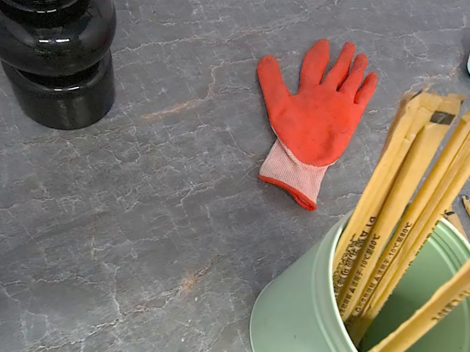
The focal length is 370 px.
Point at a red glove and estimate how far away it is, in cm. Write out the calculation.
Position in the image: (315, 117)
Endpoints: (263, 93), (351, 137)
Size in the image = √((351 - 263)² + (137 - 93)²) = 98 px
Actual size ≈ 11.0 cm
Depth = focal length × actual size / size in the image = 370 × 11.0 / 98 = 41.5 cm
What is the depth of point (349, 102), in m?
0.435
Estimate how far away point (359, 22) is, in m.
0.516
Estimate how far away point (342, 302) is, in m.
0.242
